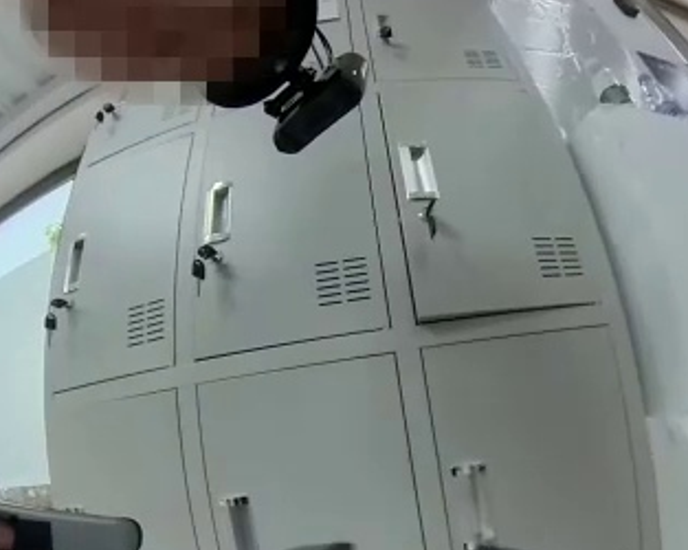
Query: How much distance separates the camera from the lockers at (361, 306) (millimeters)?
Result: 419 mm
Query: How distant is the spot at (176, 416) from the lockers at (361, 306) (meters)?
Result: 0.284 m
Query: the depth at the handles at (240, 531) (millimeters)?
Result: 324 mm
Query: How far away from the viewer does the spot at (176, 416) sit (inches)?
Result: 15.7 in
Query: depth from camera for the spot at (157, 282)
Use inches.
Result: 19.3 in
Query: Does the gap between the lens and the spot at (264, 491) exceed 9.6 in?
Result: Yes
